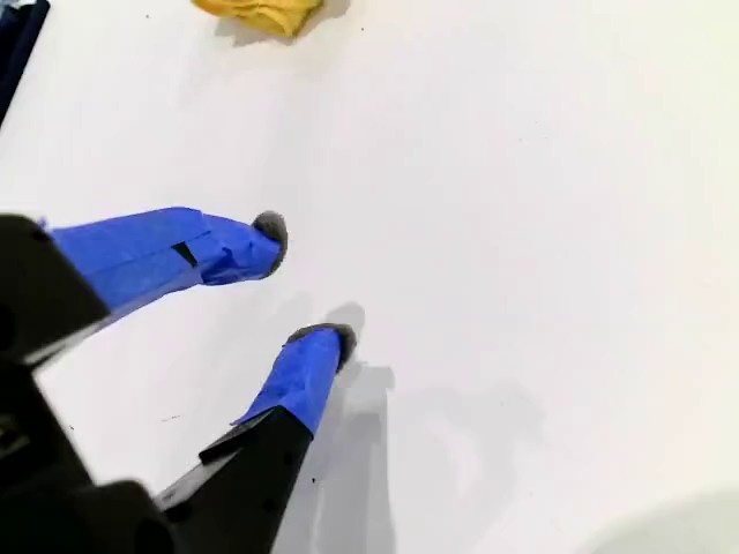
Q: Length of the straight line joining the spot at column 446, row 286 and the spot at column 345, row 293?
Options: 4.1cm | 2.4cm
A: 4.1cm
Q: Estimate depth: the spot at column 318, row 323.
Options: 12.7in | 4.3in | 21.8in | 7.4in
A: 7.4in
